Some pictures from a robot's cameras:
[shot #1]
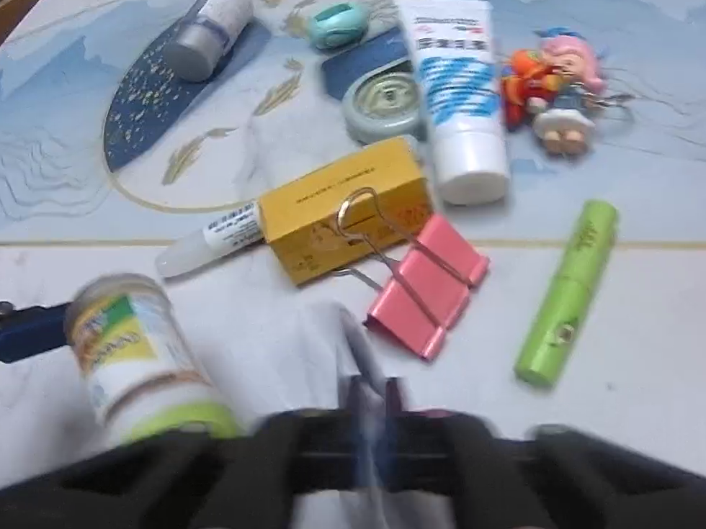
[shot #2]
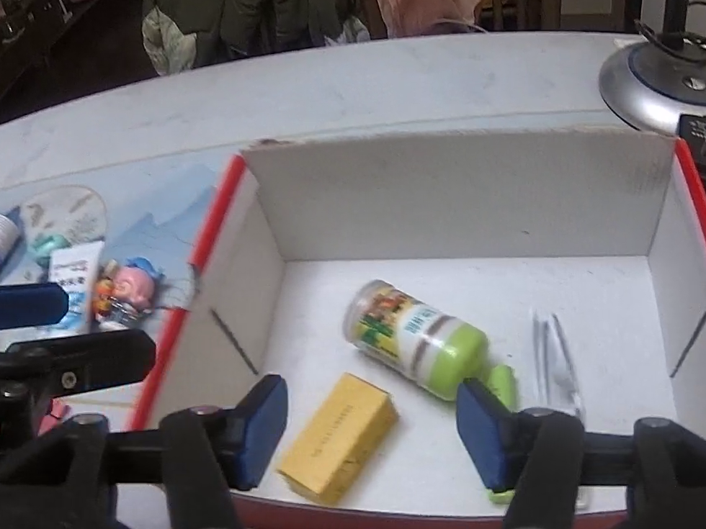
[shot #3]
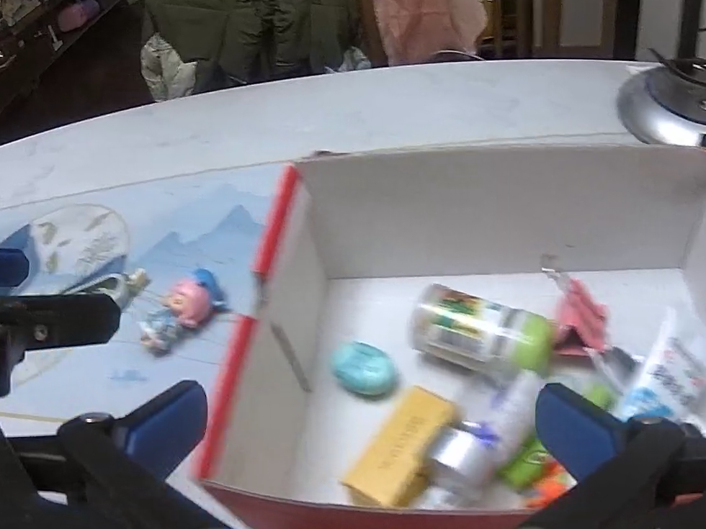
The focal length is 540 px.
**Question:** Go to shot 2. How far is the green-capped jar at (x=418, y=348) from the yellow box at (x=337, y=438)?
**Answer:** 66 mm

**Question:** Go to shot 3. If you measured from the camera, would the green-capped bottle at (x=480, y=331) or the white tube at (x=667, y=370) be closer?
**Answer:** the white tube

